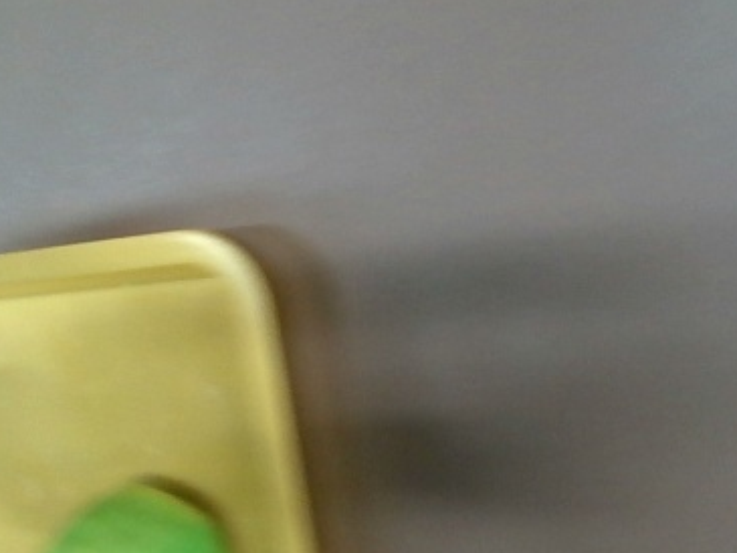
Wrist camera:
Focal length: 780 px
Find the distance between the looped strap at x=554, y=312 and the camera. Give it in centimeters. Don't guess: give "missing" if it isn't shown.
missing
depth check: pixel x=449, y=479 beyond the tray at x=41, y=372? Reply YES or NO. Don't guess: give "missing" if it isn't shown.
NO
